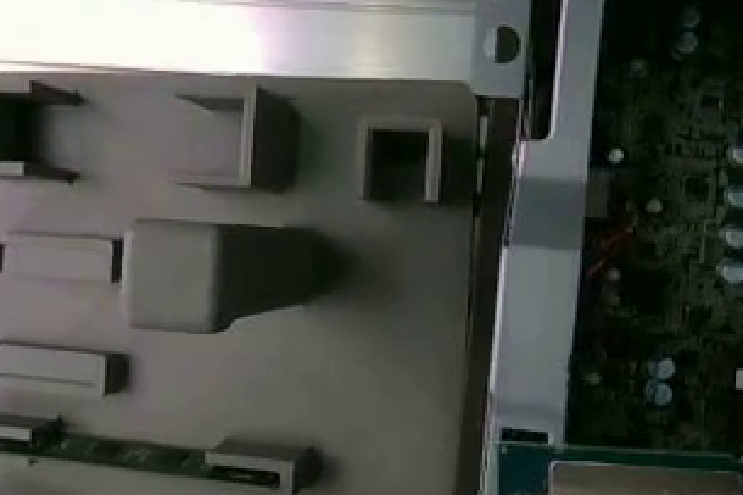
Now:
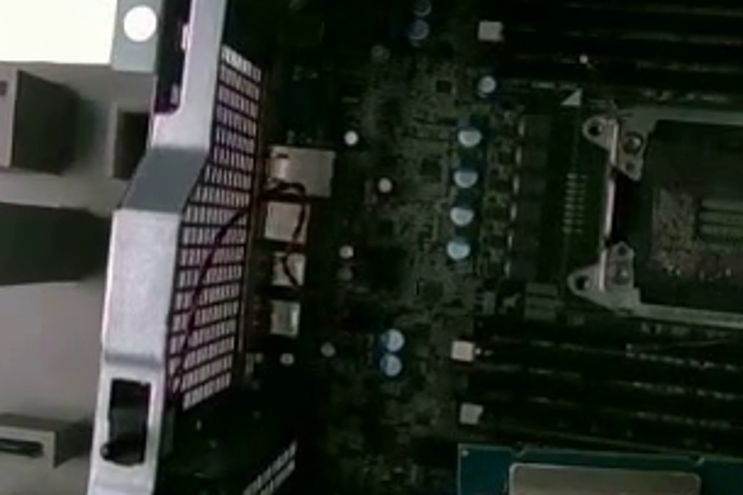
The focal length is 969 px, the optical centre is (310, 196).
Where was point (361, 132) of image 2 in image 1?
[625, 150]
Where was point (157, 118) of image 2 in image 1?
[522, 145]
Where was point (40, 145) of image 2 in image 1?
[270, 163]
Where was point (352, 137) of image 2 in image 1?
[617, 155]
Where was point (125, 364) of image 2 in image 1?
[516, 414]
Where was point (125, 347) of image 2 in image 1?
[516, 396]
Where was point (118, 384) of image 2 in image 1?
[507, 435]
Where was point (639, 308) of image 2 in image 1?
out of view
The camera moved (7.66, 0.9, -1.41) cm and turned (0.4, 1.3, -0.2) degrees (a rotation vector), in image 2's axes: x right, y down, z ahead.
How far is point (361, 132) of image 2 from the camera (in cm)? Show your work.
Same point in image 1: (625, 150)
Lens distortion: small
Corrected for the turn = (625, 150) rotated by (-0.4, -1.3, 0.2) degrees = (601, 158)
Parallax in x = 601 - 361 = 240 px
Pixels from centre = 601 - 310 = 291 px
Depth = (focal length * move right - pixels from centre * move ahead) / parallax = (969 * 7.66 - 291 * (-1.41)) / 240 = (7422.54 - (-410.31)) / 240 = 7832.85 / 240 = 32.6 cm
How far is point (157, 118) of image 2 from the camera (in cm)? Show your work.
Same point in image 1: (522, 145)
Lens distortion: small
Corrected for the turn = (522, 145) rotated by (-0.4, -1.3, 0.2) degrees = (499, 153)
Parallax in x = 499 - 157 = 342 px
Pixels from centre = 499 - 310 = 189 px
Depth = (focal length * move right - pixels from centre * move ahead) / parallax = (969 * 7.66 - 189 * (-1.41)) / 342 = (7422.54 - (-266.49)) / 342 = 7689.03 / 342 = 22.5 cm
